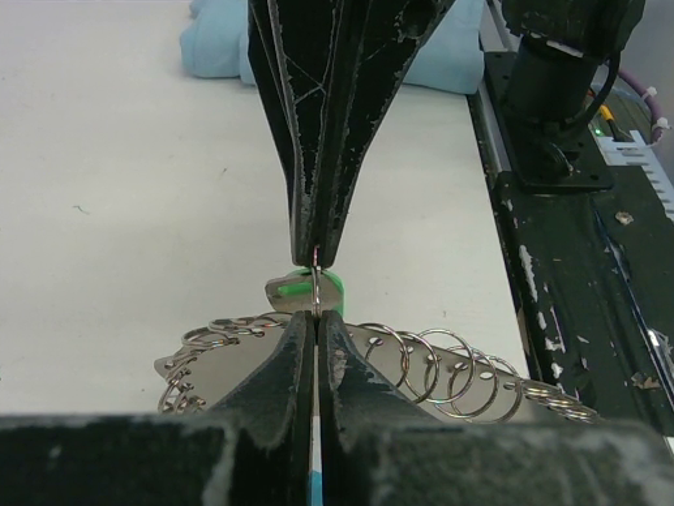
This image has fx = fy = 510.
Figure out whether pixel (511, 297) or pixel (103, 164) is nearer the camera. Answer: pixel (511, 297)
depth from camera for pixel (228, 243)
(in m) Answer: 0.355
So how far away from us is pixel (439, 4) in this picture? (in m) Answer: 0.113
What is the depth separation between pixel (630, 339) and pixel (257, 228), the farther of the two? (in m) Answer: 0.060
